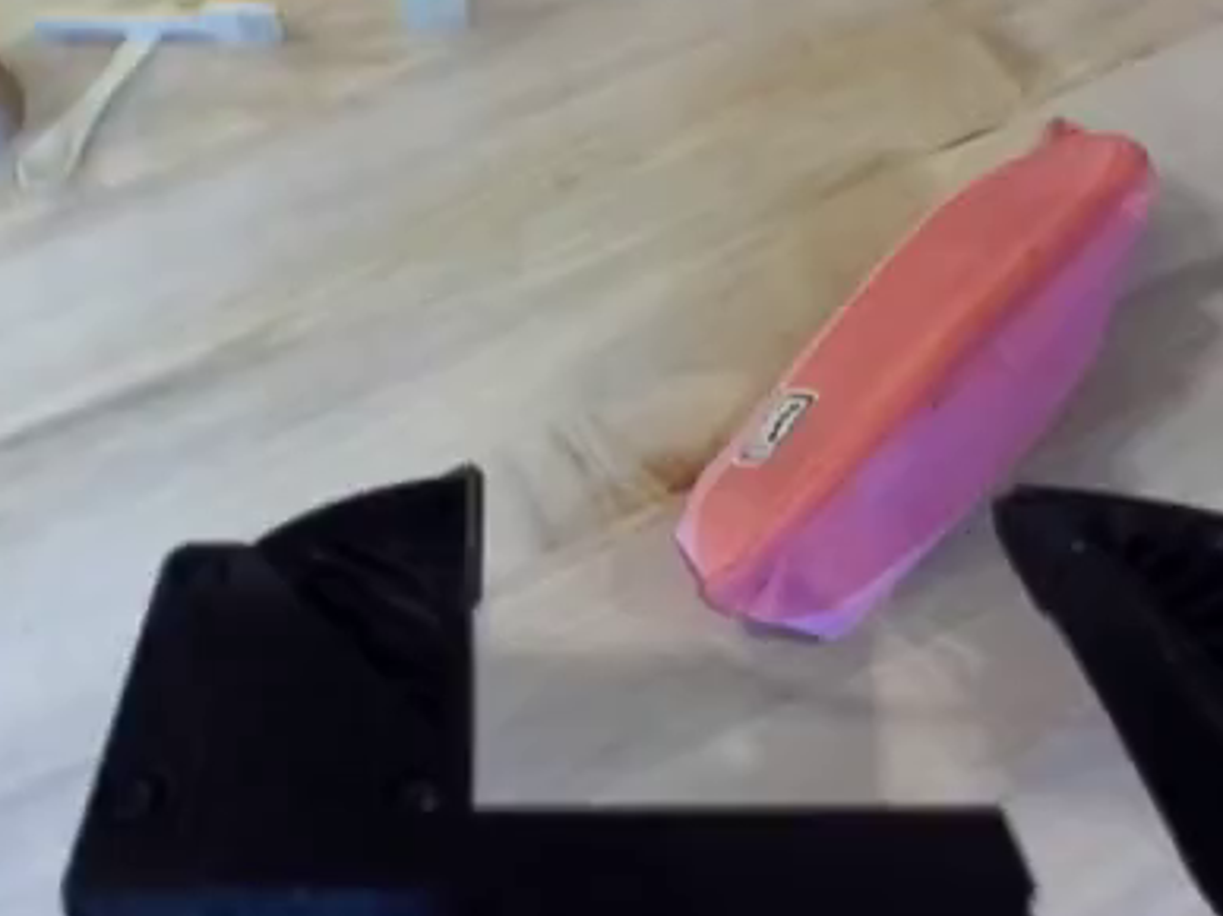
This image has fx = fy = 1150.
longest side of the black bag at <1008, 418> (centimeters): can't see any black bag
pixel of the bag: <918, 377>
